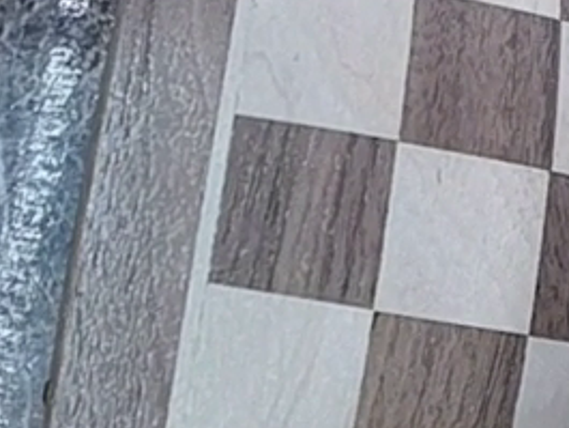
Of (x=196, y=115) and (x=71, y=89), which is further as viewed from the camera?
(x=71, y=89)

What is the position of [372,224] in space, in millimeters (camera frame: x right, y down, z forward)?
(16, 2, 130)

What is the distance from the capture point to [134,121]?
0.431ft

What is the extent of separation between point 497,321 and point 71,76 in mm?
102

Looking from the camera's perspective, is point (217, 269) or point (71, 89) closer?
point (217, 269)

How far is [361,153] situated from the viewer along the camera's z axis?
0.132 meters

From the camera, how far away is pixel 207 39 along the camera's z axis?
5.25 inches

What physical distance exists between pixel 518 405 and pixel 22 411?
0.336ft

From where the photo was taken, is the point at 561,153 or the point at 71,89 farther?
the point at 71,89

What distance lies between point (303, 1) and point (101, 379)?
0.079 m

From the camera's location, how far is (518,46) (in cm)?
13.5

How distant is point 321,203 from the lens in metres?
0.130

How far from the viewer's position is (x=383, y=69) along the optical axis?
13.4cm

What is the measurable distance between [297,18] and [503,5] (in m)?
0.040

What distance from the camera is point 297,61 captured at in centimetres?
13.3

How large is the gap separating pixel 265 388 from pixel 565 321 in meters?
0.057

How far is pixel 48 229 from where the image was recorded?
15.3 centimetres

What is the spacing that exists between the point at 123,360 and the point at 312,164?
48 millimetres

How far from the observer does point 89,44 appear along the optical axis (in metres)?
0.158

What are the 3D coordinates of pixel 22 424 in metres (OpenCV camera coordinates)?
(-0.057, 0.045, 0.148)

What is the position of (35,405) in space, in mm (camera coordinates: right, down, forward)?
(-54, 41, 149)
